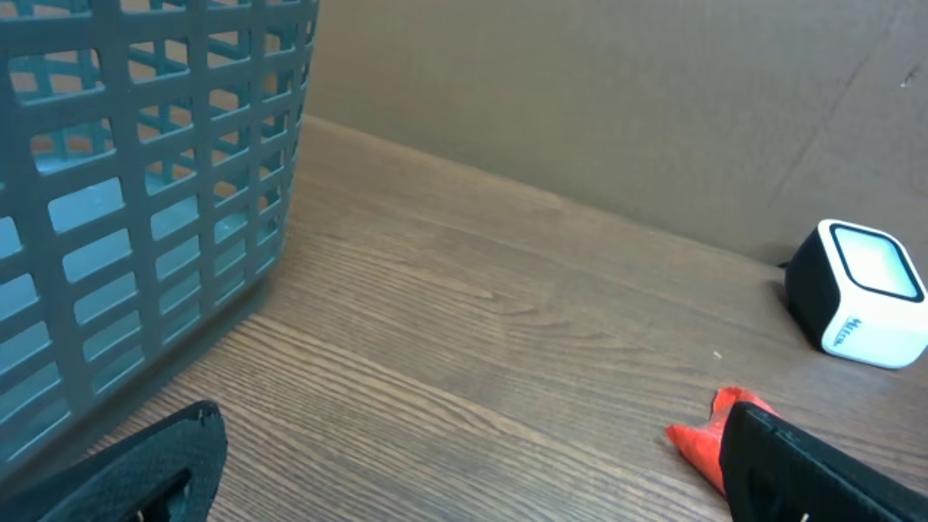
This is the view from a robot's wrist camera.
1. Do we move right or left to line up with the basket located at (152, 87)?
For the basket located at (152, 87), it's left.
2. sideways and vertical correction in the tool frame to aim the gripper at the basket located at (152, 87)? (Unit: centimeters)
Shift 11.5 cm left and 5.4 cm up.
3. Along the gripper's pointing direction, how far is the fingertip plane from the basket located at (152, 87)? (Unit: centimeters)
11.2 cm from the fingertips.
